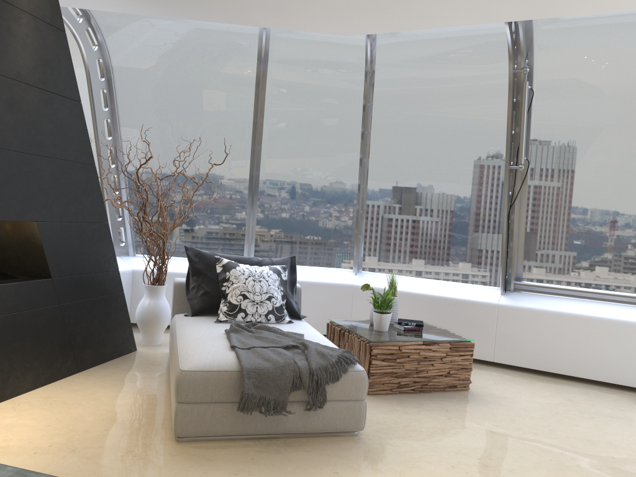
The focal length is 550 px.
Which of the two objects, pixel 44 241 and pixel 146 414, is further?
pixel 44 241

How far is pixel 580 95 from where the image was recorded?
5.03m

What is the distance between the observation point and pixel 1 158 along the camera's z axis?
132 inches

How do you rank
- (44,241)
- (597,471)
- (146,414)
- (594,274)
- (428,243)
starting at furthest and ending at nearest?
(428,243) > (594,274) > (44,241) > (146,414) > (597,471)

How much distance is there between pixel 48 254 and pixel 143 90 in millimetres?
2586

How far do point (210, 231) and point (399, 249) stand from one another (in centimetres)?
218

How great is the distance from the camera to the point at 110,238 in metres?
4.48

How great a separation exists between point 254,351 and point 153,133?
3.40 meters

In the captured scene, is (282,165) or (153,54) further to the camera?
(282,165)

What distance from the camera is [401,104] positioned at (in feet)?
19.1

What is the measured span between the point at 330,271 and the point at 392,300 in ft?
5.78

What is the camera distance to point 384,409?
393 cm

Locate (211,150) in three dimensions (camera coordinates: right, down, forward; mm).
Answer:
(-1168, -964, 6040)

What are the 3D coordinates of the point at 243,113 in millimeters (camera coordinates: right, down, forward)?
(-799, -1347, 5930)

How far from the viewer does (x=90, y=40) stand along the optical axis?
17.8 feet

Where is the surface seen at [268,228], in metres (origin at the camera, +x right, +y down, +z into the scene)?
(-0.58, -0.12, 6.37)

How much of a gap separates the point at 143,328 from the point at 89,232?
132 centimetres

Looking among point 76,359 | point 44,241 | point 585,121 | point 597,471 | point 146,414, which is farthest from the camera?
point 585,121

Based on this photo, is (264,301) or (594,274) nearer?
(264,301)

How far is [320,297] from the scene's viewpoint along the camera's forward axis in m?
6.05

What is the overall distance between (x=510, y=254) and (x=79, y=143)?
165 inches

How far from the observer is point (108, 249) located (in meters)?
4.46

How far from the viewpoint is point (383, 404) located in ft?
13.3
